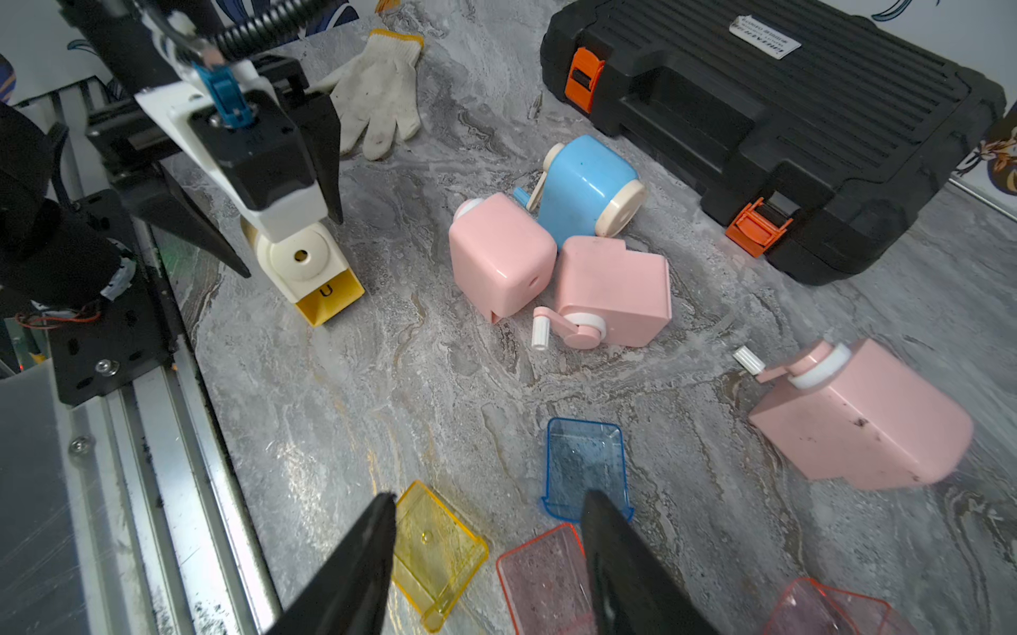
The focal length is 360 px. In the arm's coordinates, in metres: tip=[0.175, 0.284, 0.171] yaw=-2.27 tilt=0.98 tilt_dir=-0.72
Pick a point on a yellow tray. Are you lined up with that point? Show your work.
Yellow tray: pixel (439, 552)
Spot straight below the gripper: (483, 523)
Error right in the image ≈ -0.028 m
Error up in the image ≈ -0.015 m
Image right, in the arm's axes = (cos(yaw), sin(yaw)) = (cos(-2.27), sin(-2.27)) = (-0.644, -0.765)
Image up, in the arm's axes = (-sin(yaw), cos(yaw)) = (0.765, -0.644)
Move = error right × image right + error up × image up = -0.028 × (-0.644, -0.765) + (-0.015) × (0.765, -0.644) = (0.007, 0.031) m
Target = tip + move = (0.175, 0.284) + (0.007, 0.031) = (0.182, 0.315) m
Distance to move = √(0.007² + 0.031²) = 0.032 m
Lined up (within 0.02 m)? 0.032 ≥ 0.02, so no
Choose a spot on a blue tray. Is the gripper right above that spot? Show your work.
Blue tray: pixel (584, 444)
Spot straight below the gripper: (483, 523)
Error right in the image ≈ 0.071 m
Error up in the image ≈ 0.047 m
Image right, in the arm's axes = (cos(yaw), sin(yaw)) = (cos(-2.27), sin(-2.27)) = (-0.644, -0.765)
Image up, in the arm's axes = (-sin(yaw), cos(yaw)) = (0.765, -0.644)
Move = error right × image right + error up × image up = 0.071 × (-0.644, -0.765) + 0.047 × (0.765, -0.644) = (-0.010, -0.085) m
Target = tip + move = (0.175, 0.284) + (-0.010, -0.085) = (0.165, 0.199) m
Distance to move = √((-0.010)² + (-0.085)²) = 0.086 m
Lined up (within 0.02 m)? 0.086 ≥ 0.02, so no
